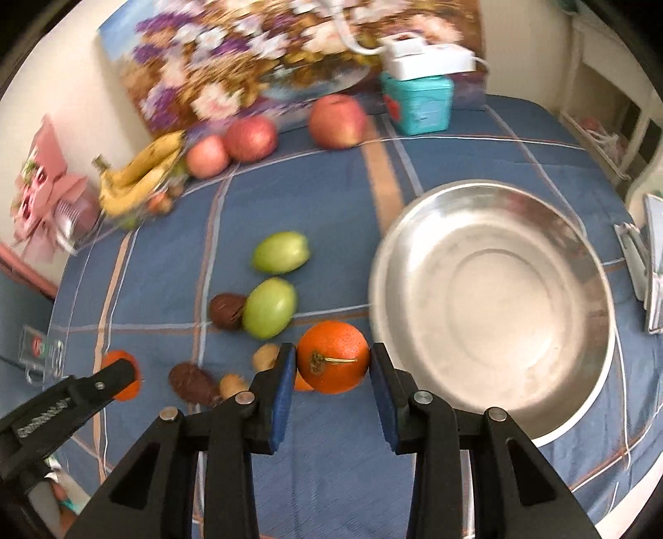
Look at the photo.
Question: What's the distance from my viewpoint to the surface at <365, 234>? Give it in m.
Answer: Approximately 0.23m.

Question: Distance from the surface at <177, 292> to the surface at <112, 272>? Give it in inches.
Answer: Best guess: 8in.

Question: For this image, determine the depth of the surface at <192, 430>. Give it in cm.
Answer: Roughly 6cm.

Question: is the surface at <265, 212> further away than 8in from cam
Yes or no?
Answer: yes

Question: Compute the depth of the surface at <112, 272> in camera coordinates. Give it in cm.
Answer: About 32cm from the camera.

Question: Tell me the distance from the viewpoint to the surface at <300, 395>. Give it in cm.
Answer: Depth: 19cm.

